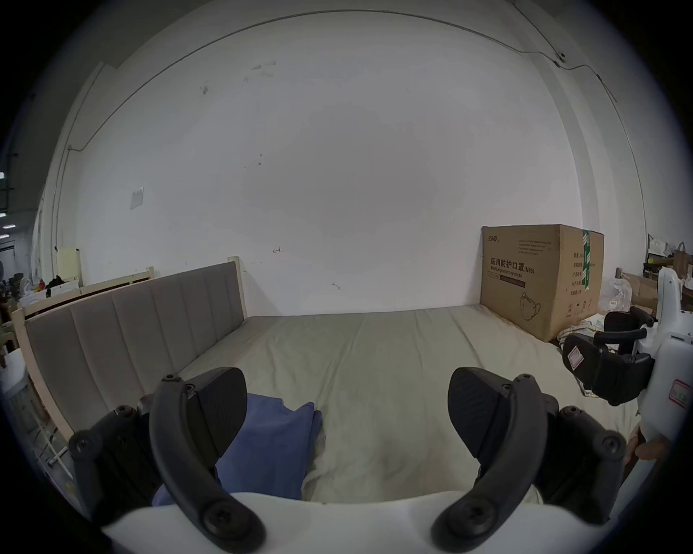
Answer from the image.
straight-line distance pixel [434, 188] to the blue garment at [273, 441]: 131 centimetres.
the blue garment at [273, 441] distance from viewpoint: 34 centimetres.
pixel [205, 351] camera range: 72 centimetres.
